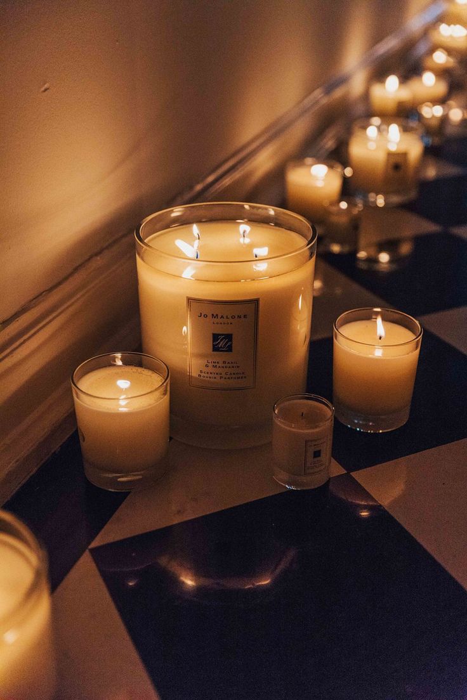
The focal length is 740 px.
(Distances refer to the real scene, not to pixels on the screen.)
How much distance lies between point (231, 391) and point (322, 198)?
0.62 m

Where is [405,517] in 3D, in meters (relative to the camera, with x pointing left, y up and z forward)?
(-0.16, -0.15, 0.69)

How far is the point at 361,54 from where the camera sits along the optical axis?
189 centimetres

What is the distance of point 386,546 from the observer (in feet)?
2.15

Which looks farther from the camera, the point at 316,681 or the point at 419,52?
the point at 419,52

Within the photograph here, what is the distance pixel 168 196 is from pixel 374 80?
119cm

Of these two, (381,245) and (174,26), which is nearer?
(174,26)

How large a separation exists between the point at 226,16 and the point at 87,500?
742 millimetres

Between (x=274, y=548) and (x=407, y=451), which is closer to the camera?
(x=274, y=548)

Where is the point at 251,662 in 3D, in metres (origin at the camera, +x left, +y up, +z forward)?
(-0.01, -0.23, 0.54)

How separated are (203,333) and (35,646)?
33cm

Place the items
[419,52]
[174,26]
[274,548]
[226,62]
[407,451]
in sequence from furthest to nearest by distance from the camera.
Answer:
[419,52] > [226,62] > [174,26] > [407,451] > [274,548]

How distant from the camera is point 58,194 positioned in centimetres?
74

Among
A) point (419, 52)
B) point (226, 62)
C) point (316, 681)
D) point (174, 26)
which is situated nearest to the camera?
point (316, 681)

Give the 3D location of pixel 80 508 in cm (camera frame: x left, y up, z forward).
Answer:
(14, -15, 69)

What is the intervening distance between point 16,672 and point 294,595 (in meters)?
0.24

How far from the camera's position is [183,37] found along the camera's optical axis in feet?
3.17

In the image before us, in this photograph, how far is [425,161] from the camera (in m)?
1.64

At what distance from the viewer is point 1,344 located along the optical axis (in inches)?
27.0

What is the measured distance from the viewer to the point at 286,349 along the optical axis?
2.40 feet

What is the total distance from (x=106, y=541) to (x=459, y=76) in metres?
2.04

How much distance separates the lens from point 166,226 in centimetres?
81

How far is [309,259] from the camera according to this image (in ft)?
2.38
